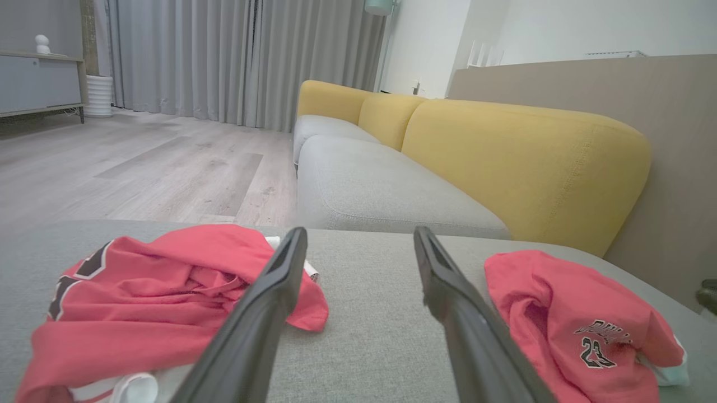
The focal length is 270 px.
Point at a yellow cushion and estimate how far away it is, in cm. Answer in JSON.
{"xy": [549, 164], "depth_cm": 73.2}
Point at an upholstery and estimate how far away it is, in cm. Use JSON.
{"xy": [367, 191], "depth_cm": 73.0}
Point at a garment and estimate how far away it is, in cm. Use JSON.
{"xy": [148, 295], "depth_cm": 18.8}
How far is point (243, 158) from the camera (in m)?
2.084
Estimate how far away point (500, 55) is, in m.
1.758
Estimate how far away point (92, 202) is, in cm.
108.4
